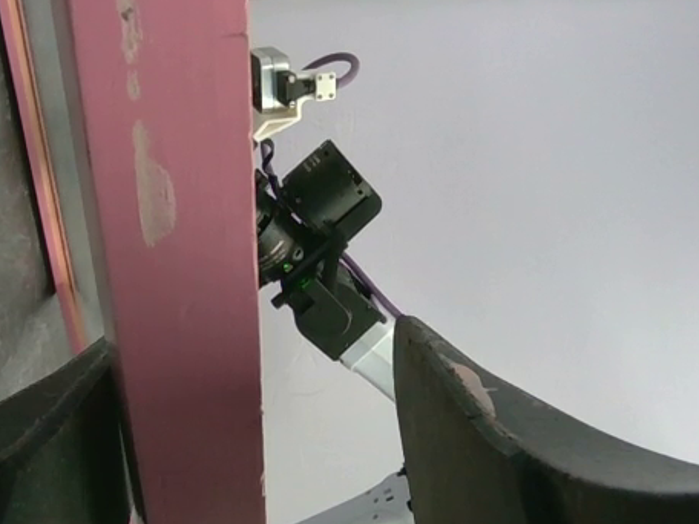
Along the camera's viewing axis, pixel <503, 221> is 1038 millimeters out.
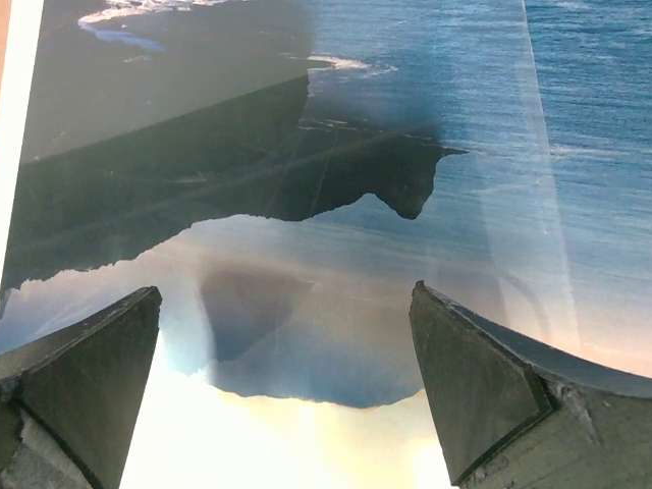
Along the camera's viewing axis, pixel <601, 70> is 154 millimeters out.
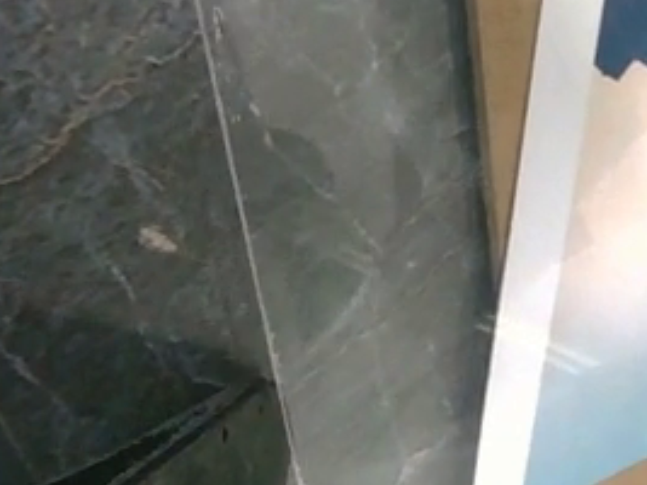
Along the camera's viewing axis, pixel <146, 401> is 145 millimeters out.
